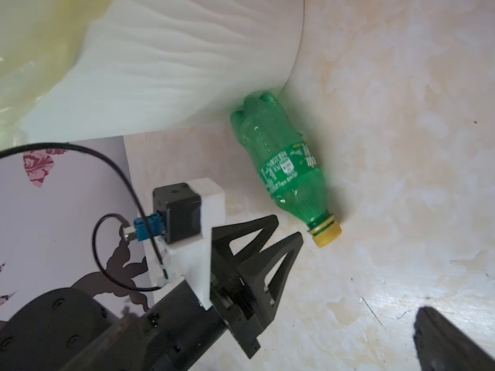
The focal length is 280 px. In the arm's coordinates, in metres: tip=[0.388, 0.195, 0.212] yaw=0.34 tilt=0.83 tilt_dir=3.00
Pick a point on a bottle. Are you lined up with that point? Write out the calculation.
Bottle: pixel (284, 161)
Going straight down, the gripper lands at: (436, 206)
Offset right in the picture ≈ -0.126 m
Offset up in the picture ≈ 0.032 m
Picture right, in the arm's axes = (cos(yaw), sin(yaw)) = (cos(0.34), sin(0.34)) = (0.943, 0.333)
Picture up, in the arm's axes = (-sin(yaw), cos(yaw)) = (-0.333, 0.943)
Move = offset right × picture right + offset up × picture up = -0.126 × (0.943, 0.333) + 0.032 × (-0.333, 0.943) = (-0.129, -0.012) m
Target = tip + move = (0.388, 0.195) + (-0.129, -0.012) = (0.259, 0.183) m
Length of the move = √((-0.129)² + (-0.012)²) = 0.130 m
Lined up (within 0.02 m)? 0.130 ≥ 0.02, so no
